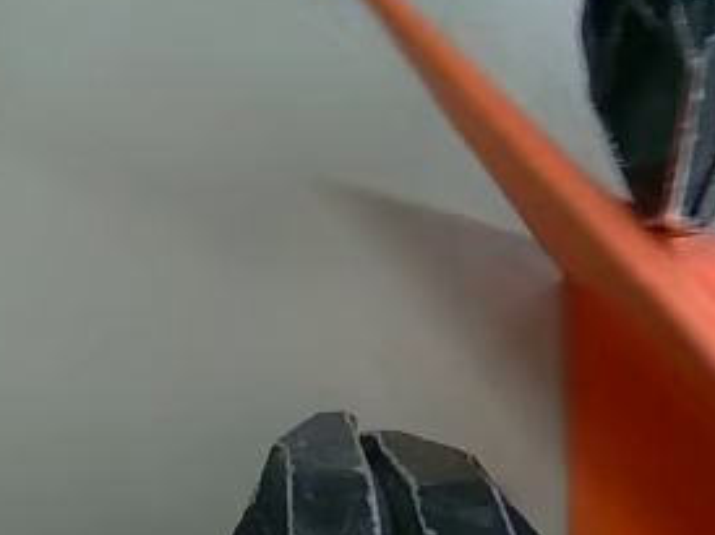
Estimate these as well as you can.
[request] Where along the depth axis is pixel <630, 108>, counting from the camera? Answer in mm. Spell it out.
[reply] One hundred twenty-six millimetres.
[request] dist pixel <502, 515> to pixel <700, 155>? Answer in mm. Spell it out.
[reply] Sixty-four millimetres.
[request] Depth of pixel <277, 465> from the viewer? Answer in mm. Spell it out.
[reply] Eighty millimetres.
